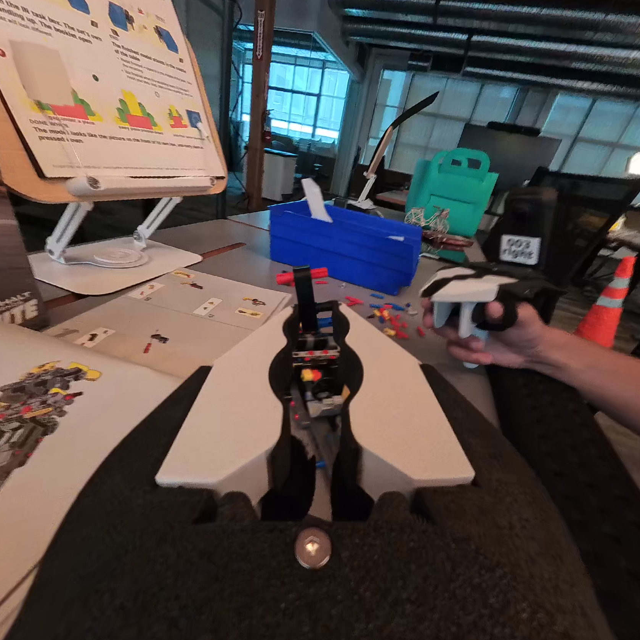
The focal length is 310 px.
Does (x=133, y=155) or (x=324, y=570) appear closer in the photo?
(x=324, y=570)

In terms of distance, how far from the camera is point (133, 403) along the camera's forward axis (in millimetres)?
229

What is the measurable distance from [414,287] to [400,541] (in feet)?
2.087

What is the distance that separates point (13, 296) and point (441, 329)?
42.8cm

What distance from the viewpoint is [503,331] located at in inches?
13.37

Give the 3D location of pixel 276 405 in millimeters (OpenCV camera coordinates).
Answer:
(-11, 23, 80)

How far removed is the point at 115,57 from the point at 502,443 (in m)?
0.543

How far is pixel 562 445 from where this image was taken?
0.268 metres

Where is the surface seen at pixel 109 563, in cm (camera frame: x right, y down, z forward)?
(-3.5, 4.1, 4.9)

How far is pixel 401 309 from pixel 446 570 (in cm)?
49.5

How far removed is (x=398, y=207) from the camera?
2846 mm

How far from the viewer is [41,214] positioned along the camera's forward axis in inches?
89.47

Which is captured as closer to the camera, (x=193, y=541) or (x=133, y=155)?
(x=193, y=541)

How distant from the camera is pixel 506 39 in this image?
476.9 centimetres

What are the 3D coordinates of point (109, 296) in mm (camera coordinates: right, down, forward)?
(-270, -28, 397)

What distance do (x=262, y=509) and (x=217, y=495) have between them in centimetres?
16.0

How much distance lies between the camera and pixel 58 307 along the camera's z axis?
0.357m

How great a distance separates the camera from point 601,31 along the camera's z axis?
13.378 feet

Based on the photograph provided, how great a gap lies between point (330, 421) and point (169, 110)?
0.479 meters

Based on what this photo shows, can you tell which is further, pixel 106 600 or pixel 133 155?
pixel 133 155

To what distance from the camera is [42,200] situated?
308mm
